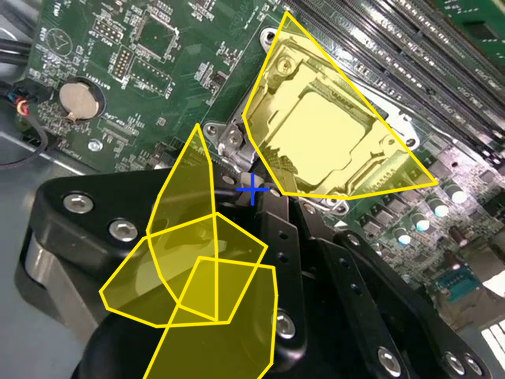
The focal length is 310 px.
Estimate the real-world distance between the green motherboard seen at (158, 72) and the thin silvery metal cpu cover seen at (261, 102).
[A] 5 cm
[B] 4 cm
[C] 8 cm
[A]

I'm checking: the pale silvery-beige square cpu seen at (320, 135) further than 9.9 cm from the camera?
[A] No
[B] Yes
[B]

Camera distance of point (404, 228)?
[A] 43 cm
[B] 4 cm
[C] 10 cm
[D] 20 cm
[D]

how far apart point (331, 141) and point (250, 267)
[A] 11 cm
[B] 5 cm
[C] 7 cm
[A]

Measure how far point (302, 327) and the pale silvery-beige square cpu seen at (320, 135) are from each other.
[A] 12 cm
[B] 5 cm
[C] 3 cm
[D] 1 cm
[A]

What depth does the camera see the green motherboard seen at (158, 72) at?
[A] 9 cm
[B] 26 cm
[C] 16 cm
[C]

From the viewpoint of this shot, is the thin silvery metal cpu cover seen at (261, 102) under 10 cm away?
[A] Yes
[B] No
[B]

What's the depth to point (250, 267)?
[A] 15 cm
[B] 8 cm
[B]

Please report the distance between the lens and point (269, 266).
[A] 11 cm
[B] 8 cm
[B]

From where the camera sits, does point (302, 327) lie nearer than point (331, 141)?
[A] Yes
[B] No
[A]

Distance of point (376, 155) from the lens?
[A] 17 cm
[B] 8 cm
[A]

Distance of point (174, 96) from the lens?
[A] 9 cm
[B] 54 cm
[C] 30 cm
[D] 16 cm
[D]

